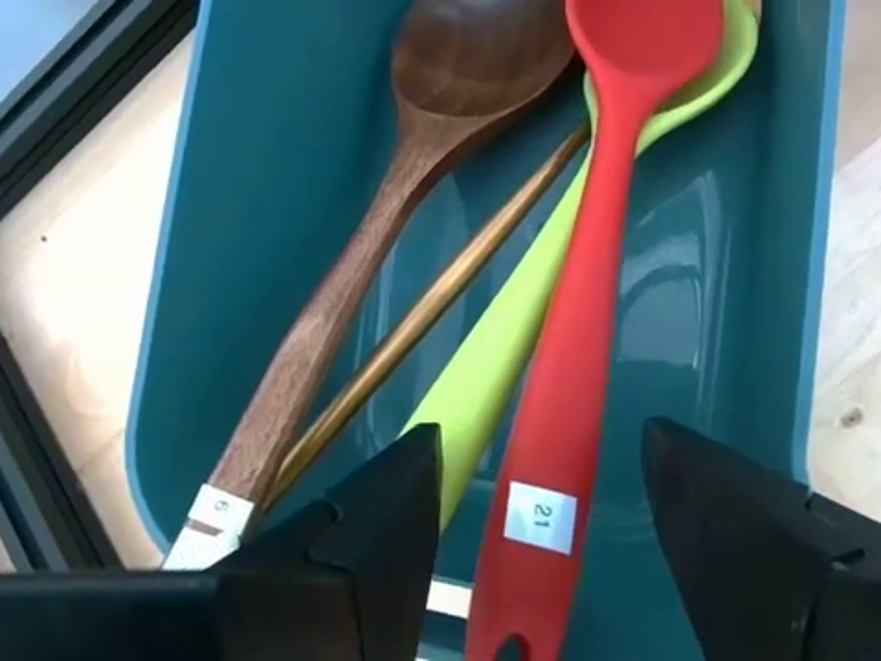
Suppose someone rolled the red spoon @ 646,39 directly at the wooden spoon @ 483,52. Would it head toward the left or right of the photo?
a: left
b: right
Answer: a
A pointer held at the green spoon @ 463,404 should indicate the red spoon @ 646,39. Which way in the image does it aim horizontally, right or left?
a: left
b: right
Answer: b
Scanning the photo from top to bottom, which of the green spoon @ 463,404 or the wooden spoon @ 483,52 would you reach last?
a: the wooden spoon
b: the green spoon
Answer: b
